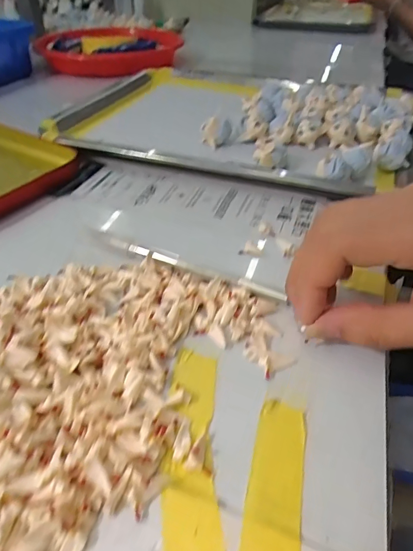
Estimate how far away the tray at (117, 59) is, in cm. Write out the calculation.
Opposite edges: (32, 44), (183, 44)
Physical size: about 23.3 cm
Apparent size = 183 - 32 = 151 px
Focal length: about 410 px
Depth = focal length * physical size / apparent size = 410 * 23.3 / 151 = 63.3 cm
